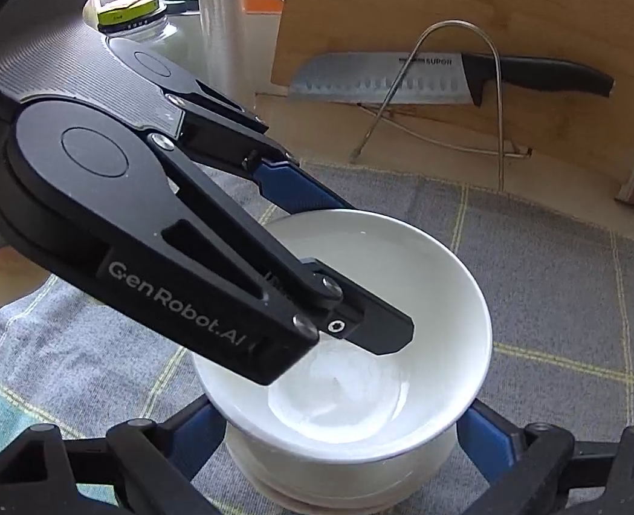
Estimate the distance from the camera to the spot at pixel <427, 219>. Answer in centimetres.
Approx. 36.7 centimetres

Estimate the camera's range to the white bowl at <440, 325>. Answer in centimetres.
Approx. 15.9 centimetres

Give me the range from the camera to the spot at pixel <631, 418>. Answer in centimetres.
Approx. 23.3 centimetres

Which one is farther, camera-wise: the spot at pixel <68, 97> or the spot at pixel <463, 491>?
The spot at pixel <463, 491>

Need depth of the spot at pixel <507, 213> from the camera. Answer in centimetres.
Approx. 37.2 centimetres

